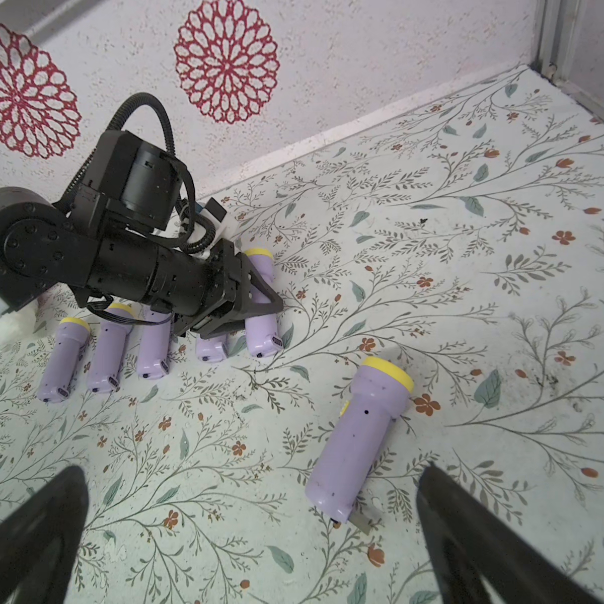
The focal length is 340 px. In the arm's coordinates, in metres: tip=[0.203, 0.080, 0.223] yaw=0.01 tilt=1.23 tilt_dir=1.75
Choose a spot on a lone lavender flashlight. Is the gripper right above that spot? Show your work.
Lone lavender flashlight: at (359, 444)
Spot straight below the gripper: (384, 568)
Gap right in the picture ~ 0.004 m
Gap up in the picture ~ 0.070 m
Picture right, in the arm's axes = (cos(yaw), sin(yaw)) = (cos(0.01), sin(0.01)) = (1.000, 0.010)
Picture up, in the arm's axes = (-sin(yaw), cos(yaw)) = (-0.010, 1.000)
Move = gap right * picture right + gap up * picture up = 0.004 * (1.000, 0.010) + 0.070 * (-0.010, 1.000) = (0.003, 0.070) m
Target = tip + move = (0.203, 0.080) + (0.003, 0.070) = (0.206, 0.150) m
Distance to move = sqrt(0.003**2 + 0.070**2) = 0.070 m
Lined up (within 0.02 m)? 0.070 >= 0.02, so no
